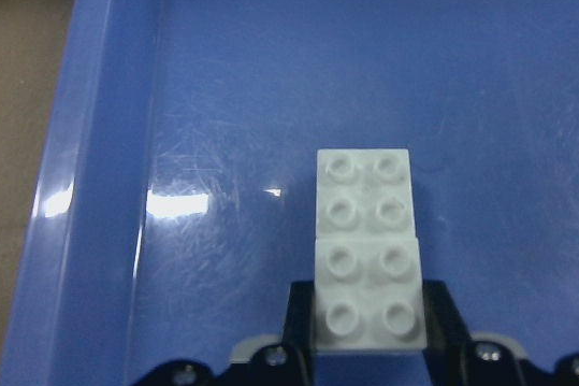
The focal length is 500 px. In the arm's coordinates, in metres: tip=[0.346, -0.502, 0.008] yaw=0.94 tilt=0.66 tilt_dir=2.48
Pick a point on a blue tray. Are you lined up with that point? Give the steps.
Blue tray: pixel (475, 22)
Where the gripper would land if lowered vertically: (367, 312)
Gap right in the picture ≈ 0.056 m
Gap up in the picture ≈ 0.126 m
Picture right, in the arm's axes = (cos(yaw), sin(yaw)) = (cos(0.94), sin(0.94)) = (0.590, 0.808)
Picture up, in the arm's axes = (-sin(yaw), cos(yaw)) = (-0.808, 0.590)
Move = gap right · picture right + gap up · picture up = 0.056 · (0.590, 0.808) + 0.126 · (-0.808, 0.590) = (-0.069, 0.120) m
Goal = tip + move = (0.346, -0.502) + (-0.069, 0.120) = (0.277, -0.382) m
Distance to move = √((-0.069)² + 0.120²) = 0.138 m
Lined up (within 0.02 m)? 0.138 ≥ 0.02, so no
